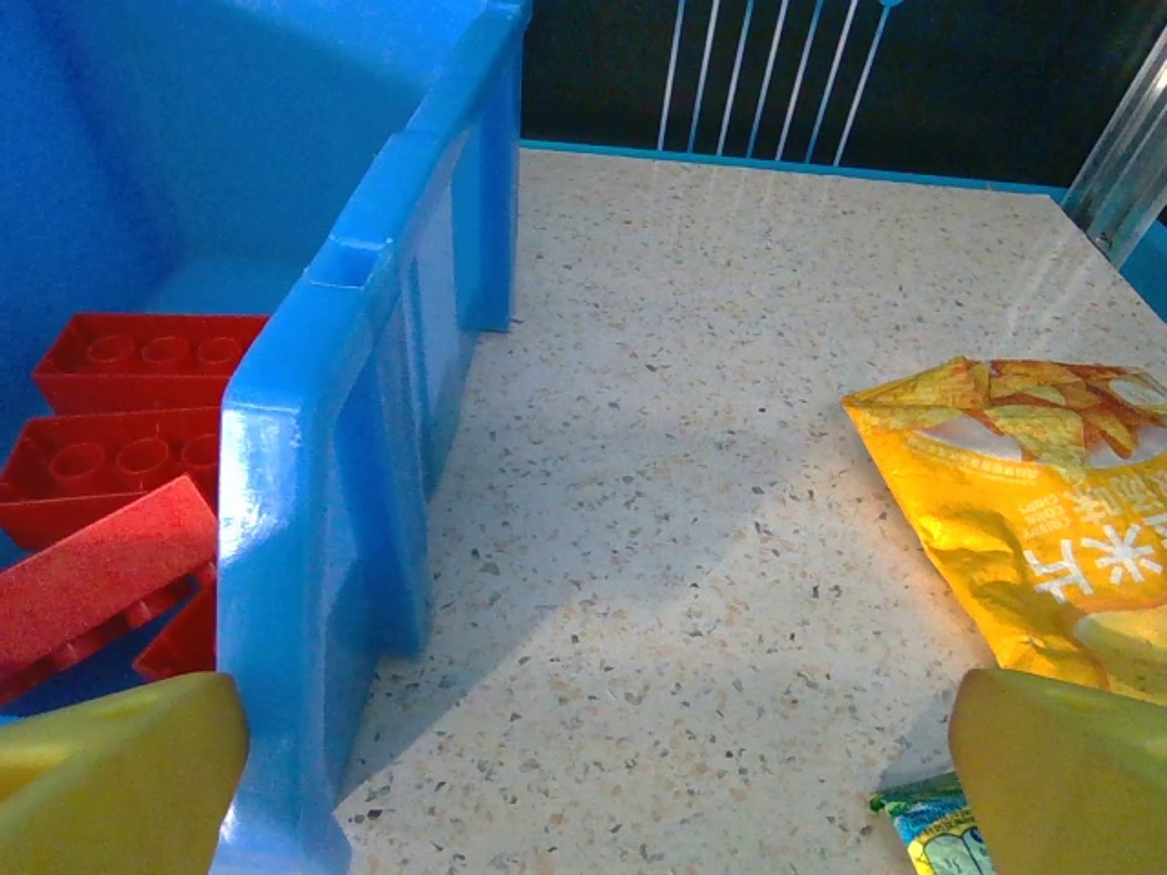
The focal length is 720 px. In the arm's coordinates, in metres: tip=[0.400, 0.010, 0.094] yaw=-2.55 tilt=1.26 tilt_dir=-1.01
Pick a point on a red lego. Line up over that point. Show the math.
Red lego: at (103, 582)
Spot straight below the gripper: below the picture
Offset right in the picture ≈ -0.099 m
Offset up in the picture ≈ 0.043 m
Picture right, in the arm's axes = (cos(yaw), sin(yaw)) = (cos(-2.55), sin(-2.55)) = (-0.830, -0.558)
Picture up, in the arm's axes = (-sin(yaw), cos(yaw)) = (0.558, -0.830)
Move = offset right × picture right + offset up × picture up = -0.099 × (-0.830, -0.558) + 0.043 × (0.558, -0.830) = (0.106, 0.020) m
Goal = tip + move = (0.400, 0.010) + (0.106, 0.020) = (0.506, 0.030) m
Length of the move = √(0.106² + 0.020²) = 0.108 m
Already lined up (within 0.02 m)? 0.108 ≥ 0.02, so no
